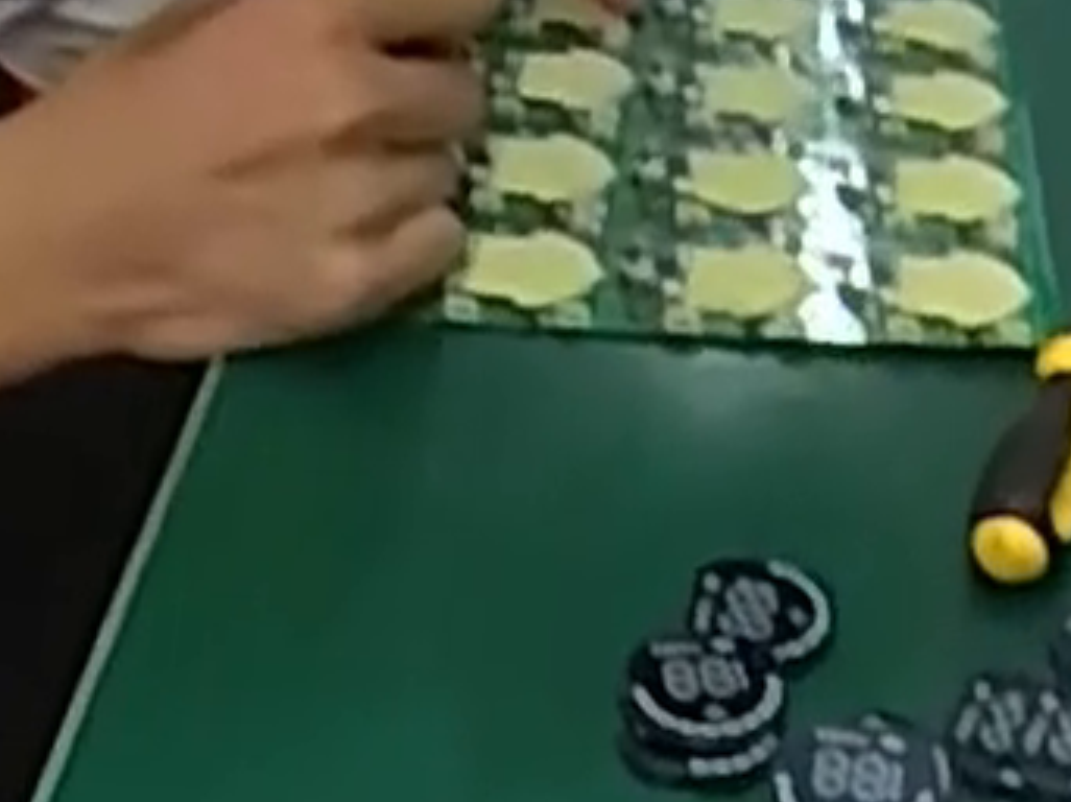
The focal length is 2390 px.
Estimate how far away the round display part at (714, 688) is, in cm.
45.7
